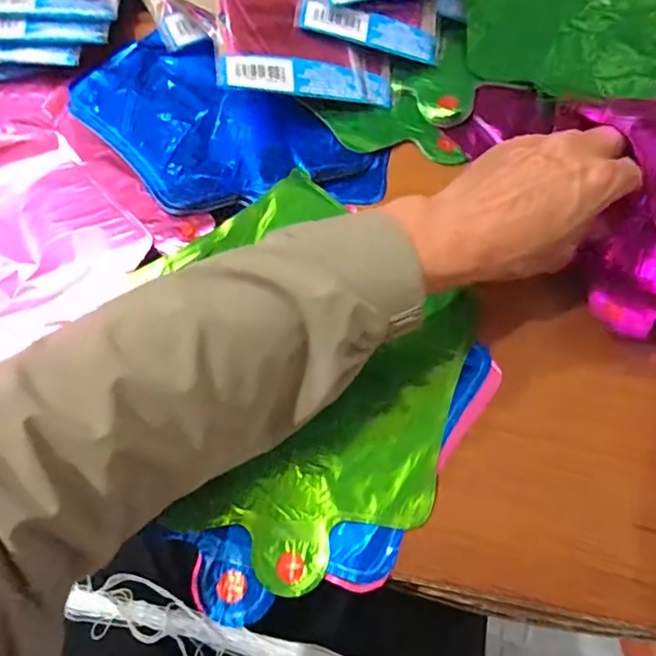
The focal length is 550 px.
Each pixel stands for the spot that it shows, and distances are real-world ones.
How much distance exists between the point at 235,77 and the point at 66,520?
334mm

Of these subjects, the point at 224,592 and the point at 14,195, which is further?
the point at 14,195

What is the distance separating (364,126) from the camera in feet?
1.479

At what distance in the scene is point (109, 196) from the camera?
1.316 ft

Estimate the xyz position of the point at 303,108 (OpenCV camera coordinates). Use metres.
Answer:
(-0.020, -0.178, 0.454)

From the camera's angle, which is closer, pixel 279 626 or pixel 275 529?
pixel 275 529

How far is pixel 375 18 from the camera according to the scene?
456 millimetres

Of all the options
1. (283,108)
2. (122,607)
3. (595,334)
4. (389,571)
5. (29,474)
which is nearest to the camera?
(29,474)

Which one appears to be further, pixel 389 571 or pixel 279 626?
pixel 279 626

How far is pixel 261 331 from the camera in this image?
25.1 centimetres

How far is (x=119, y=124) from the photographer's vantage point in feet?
1.434

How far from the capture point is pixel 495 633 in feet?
3.348

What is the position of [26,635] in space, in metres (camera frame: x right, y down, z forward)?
(-0.110, 0.112, 0.198)

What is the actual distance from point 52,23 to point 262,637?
599 mm

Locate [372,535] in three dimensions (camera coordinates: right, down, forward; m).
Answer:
(0.025, 0.117, 0.311)

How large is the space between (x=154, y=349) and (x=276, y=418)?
0.260 ft

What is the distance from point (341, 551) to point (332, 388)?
9.9 centimetres

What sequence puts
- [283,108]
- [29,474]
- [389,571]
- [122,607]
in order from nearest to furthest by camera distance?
1. [29,474]
2. [389,571]
3. [283,108]
4. [122,607]

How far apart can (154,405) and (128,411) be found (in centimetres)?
1.1

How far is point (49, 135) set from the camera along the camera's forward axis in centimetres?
42.8

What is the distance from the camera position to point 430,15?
0.477 meters

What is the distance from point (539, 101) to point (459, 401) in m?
0.263

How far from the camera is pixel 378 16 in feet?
1.502
